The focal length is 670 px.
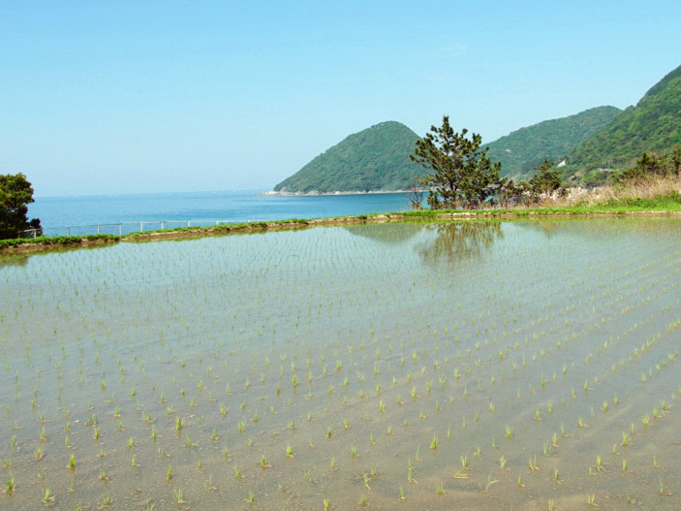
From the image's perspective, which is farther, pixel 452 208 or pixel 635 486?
pixel 452 208

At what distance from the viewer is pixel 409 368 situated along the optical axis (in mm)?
8336

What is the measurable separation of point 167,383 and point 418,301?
221 inches

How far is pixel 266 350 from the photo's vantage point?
9455 mm

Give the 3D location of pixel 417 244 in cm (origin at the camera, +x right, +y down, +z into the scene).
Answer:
(252, -46, 2223)

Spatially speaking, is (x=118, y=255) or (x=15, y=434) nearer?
(x=15, y=434)

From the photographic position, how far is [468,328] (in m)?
10.2

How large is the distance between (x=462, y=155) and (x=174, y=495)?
97.3 ft

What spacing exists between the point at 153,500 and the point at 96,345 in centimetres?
531

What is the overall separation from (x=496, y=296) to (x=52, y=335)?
7548 mm

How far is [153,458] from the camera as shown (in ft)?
19.8

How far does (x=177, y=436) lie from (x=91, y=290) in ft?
31.3

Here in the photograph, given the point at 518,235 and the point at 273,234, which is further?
the point at 273,234

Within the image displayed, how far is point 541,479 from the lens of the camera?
527 cm

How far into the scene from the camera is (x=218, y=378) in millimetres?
8245

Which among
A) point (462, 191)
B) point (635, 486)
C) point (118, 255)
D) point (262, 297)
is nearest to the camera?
point (635, 486)

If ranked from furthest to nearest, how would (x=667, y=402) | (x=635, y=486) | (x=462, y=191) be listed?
(x=462, y=191) → (x=667, y=402) → (x=635, y=486)

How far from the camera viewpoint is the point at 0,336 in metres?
10.9

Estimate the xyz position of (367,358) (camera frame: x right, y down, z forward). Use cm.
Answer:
(35, 125, 890)

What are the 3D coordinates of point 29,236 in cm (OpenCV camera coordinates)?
(-1185, -88, 2604)

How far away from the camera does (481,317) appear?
427 inches

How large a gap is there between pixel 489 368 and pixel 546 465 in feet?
8.83

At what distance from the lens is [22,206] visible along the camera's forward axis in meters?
26.6
